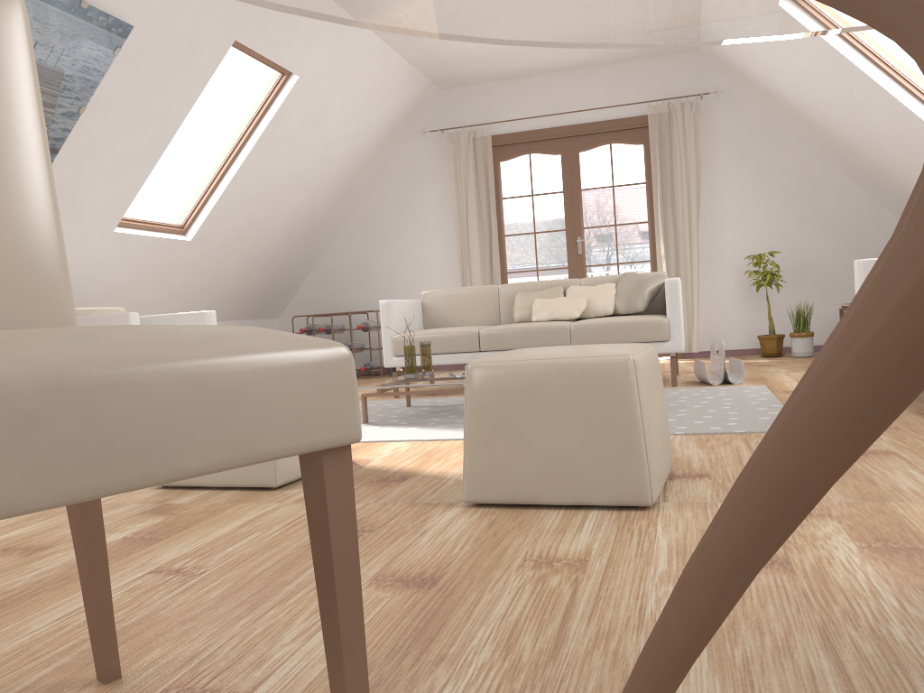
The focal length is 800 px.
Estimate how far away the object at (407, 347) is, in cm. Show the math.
Edge pixels: (405, 318), (413, 376)
Real span ≈ 31.2 cm
Span in pixels = √((413 - 405)² + (376 - 318)²) = 59 px
Distance = focal length × real span / span in pixels = 800 × 31.2 / 59 = 423.1 cm
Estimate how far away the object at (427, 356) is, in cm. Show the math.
Edge pixels: (425, 340), (427, 375)
Real span ≈ 18.9 cm
Span in pixels = √((427 - 425)² + (375 - 340)²) = 35 px
Distance = focal length × real span / span in pixels = 800 × 18.9 / 35 = 432.0 cm
